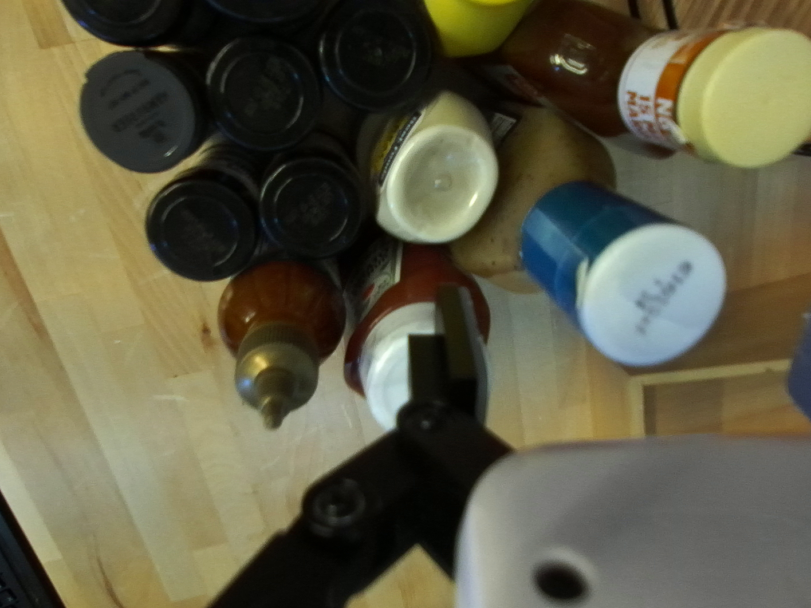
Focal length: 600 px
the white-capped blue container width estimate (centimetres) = 4
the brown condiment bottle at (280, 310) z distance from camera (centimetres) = 24
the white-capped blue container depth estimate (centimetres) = 16
